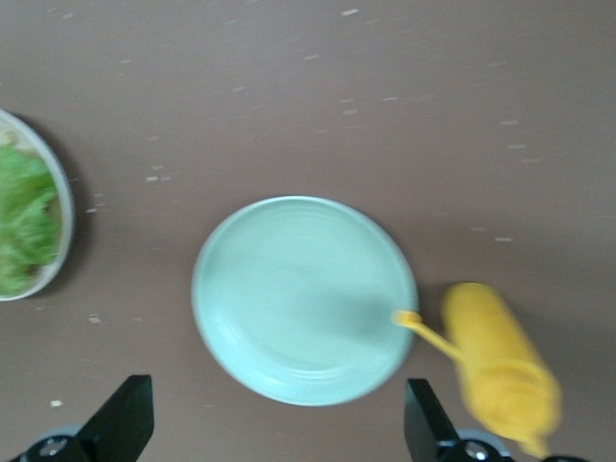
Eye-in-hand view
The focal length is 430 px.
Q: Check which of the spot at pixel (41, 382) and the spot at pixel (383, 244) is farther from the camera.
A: the spot at pixel (41, 382)
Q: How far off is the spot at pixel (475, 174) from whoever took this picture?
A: 0.356 meters
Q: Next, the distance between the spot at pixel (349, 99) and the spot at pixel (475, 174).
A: 0.122 meters
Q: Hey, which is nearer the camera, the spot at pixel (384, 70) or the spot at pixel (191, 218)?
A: the spot at pixel (384, 70)
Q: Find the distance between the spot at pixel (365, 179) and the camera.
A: 0.374 meters
